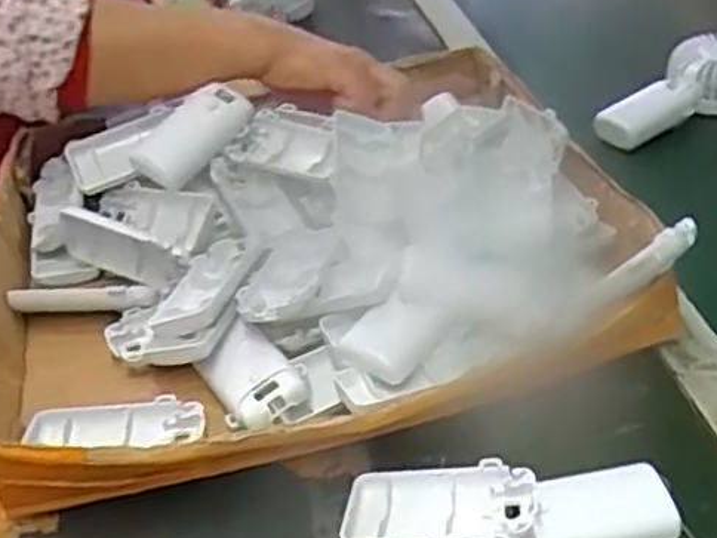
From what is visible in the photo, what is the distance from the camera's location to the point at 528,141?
0.61 metres

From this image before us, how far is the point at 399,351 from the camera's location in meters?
0.48

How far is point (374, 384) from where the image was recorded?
0.47m

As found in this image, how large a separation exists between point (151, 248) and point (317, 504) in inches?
8.81

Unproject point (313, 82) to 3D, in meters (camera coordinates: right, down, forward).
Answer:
(-0.034, -0.144, 0.667)

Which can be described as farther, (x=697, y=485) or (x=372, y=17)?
(x=372, y=17)

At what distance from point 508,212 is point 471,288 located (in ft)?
0.24

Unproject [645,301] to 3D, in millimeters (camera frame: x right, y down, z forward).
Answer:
(160, 18, 467)

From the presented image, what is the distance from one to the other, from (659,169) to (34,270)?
0.50 metres

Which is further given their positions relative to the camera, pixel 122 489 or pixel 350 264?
pixel 350 264

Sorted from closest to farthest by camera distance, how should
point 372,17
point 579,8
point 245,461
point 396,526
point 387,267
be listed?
point 396,526, point 245,461, point 387,267, point 372,17, point 579,8

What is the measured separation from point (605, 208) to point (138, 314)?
1.030ft

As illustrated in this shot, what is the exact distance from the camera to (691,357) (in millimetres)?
502

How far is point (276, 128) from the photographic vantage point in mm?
637

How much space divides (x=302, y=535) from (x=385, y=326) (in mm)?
124

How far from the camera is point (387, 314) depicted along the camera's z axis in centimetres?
49.2

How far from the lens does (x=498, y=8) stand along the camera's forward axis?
1.39m

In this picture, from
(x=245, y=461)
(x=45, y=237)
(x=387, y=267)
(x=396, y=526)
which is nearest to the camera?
(x=396, y=526)

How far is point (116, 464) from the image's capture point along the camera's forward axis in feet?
1.40

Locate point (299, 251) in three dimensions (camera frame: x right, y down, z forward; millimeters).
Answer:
(-38, -12, 565)

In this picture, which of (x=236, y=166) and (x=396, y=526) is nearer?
(x=396, y=526)

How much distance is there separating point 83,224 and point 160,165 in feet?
0.29

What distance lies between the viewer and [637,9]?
5.030 feet
